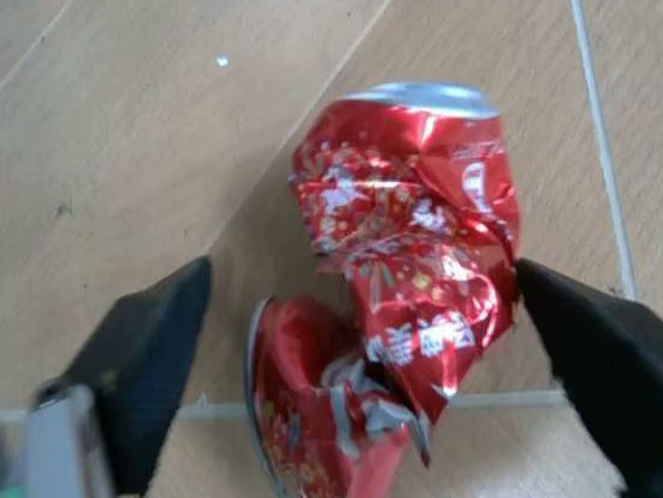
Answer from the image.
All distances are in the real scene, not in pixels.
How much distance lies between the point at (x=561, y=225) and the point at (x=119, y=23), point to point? around 23.3 cm
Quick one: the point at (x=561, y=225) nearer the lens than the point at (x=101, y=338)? nope
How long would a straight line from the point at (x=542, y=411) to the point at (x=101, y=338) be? around 14.9 cm
